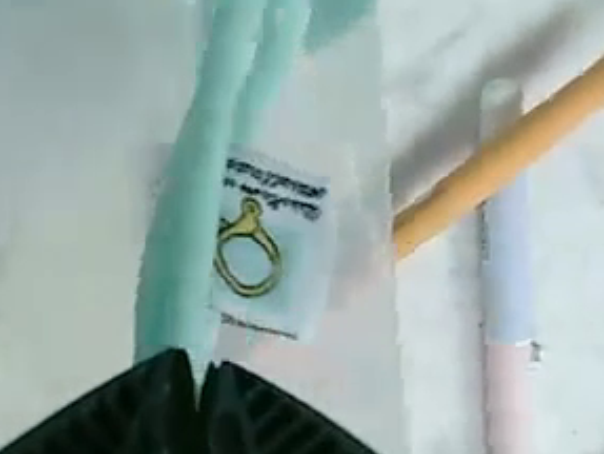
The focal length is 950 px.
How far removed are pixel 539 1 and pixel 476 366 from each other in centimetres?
10.2

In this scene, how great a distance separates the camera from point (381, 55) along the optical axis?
9.89 inches

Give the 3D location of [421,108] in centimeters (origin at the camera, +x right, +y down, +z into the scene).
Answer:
(3.2, -3.2, 25.6)

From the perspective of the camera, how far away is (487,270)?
0.876 feet

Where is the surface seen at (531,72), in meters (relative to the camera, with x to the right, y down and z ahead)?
(0.061, -0.041, 0.259)

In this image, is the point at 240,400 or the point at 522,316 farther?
the point at 522,316

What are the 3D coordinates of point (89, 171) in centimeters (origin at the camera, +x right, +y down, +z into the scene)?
(-5.3, -1.4, 23.4)

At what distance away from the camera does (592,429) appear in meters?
0.287

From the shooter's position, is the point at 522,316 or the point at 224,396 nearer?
the point at 224,396

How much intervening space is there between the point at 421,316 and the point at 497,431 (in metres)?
0.043

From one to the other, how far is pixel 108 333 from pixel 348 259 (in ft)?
0.223

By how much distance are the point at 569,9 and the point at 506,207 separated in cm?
5.4

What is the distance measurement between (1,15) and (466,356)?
156mm

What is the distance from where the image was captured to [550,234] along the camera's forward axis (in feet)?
0.888

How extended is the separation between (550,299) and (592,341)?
0.019 metres

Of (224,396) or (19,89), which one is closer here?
(224,396)

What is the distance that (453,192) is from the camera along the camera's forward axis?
0.822 ft

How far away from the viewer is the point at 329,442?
0.375 ft

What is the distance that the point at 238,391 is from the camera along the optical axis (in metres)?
0.124

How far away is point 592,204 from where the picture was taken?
271 millimetres

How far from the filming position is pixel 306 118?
25.0 cm
